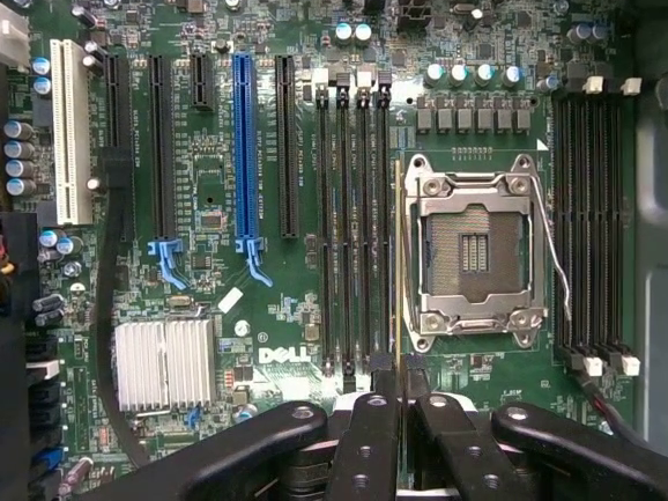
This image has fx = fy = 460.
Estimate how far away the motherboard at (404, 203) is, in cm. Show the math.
Real span ~ 31.0 cm
Edge pixels: (37, 232), (634, 185)
Span in pixels = sqrt((634 - 37)**2 + (232 - 185)**2) = 599 px
Distance from the camera = focal length * real span / span in pixels = 460 * 31.0 / 599 = 23.8 cm
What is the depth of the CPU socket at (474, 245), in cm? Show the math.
Real span ~ 8.2 cm
Edge pixels: (474, 174), (474, 332)
Span in pixels = 332 - 174 = 158 px
Distance from the camera = focal length * real span / span in pixels = 460 * 8.2 / 158 = 23.9 cm
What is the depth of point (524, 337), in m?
0.245
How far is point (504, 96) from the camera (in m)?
0.239
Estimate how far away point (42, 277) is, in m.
0.224
